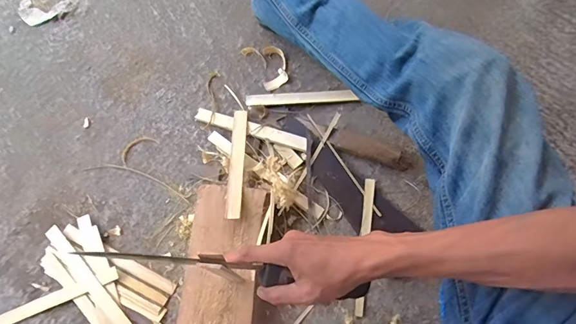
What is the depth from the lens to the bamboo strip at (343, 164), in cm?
68.2
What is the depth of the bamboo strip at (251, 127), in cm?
70.3
